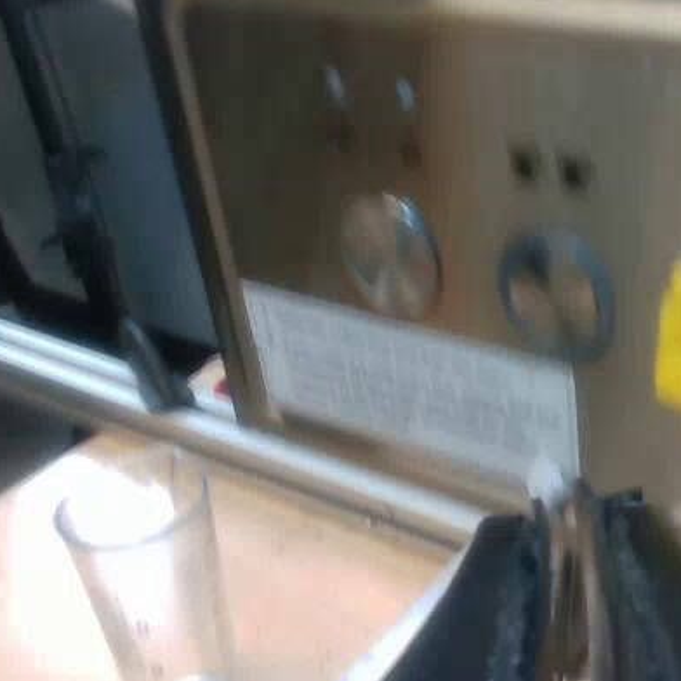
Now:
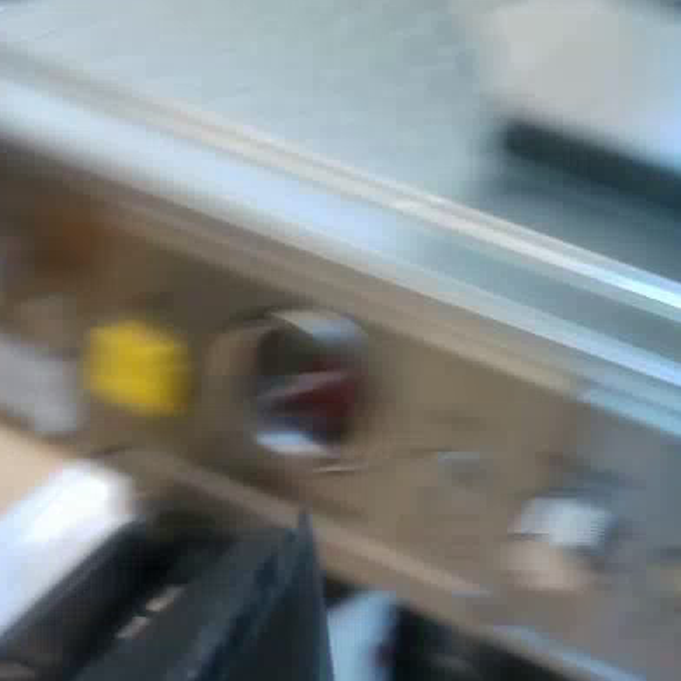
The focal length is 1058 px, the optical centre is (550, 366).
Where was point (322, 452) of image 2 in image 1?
out of view
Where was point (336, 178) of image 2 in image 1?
out of view
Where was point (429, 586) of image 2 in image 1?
out of view
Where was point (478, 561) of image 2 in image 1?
out of view
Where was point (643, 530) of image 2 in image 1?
out of view
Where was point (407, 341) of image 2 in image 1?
out of view
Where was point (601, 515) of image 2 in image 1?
out of view
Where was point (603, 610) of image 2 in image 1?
out of view
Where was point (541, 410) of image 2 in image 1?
out of view
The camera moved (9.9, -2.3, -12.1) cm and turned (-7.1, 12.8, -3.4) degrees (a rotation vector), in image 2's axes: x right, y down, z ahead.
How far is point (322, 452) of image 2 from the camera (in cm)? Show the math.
Match in image 1: out of view, so can't triangulate
Depth: about 25.8 cm
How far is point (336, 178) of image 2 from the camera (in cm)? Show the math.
Match in image 1: out of view, so can't triangulate
Depth: about 26.1 cm
